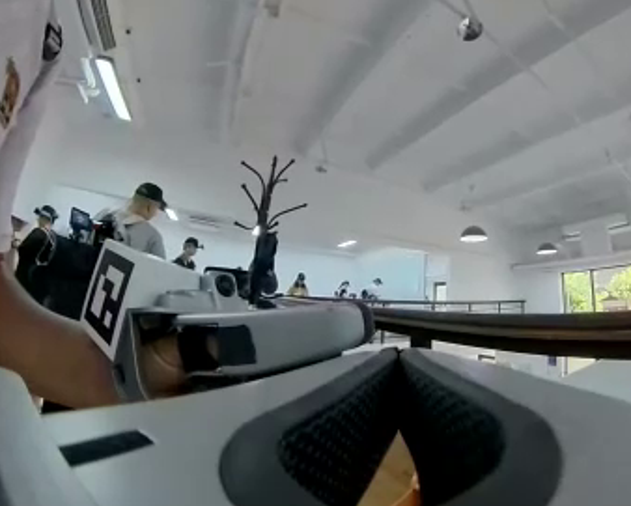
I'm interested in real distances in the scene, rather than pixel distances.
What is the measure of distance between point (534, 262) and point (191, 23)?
855.7 cm

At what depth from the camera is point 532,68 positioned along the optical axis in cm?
247.3

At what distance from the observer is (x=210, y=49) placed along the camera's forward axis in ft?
10.538

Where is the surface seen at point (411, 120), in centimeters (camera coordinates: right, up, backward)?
(154.0, 222.5, -417.8)

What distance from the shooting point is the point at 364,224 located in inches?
242.29

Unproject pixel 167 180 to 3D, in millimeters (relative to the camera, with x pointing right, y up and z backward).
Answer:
(-2997, 1338, -5481)

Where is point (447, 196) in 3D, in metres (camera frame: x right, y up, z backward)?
(3.143, 1.320, -6.183)

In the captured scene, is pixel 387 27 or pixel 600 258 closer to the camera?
pixel 387 27

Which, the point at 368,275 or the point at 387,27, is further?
the point at 368,275

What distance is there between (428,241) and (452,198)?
1266 millimetres

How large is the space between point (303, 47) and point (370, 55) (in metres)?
0.893

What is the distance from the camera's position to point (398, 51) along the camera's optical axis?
2870 mm

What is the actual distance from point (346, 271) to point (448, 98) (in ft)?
13.482

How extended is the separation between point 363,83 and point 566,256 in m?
6.702

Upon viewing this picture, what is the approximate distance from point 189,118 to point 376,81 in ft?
10.974

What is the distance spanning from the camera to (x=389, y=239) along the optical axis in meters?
6.192

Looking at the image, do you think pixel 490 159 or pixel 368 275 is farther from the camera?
pixel 368 275

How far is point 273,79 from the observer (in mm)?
3719

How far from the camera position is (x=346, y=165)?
583.5cm

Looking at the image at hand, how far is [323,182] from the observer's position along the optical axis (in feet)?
19.812

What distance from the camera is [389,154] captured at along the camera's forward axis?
5.135m

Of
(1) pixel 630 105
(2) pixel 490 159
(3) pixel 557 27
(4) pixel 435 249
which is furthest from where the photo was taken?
(4) pixel 435 249

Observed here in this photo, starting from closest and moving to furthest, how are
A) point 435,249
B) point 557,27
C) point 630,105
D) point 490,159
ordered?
point 557,27 < point 630,105 < point 490,159 < point 435,249
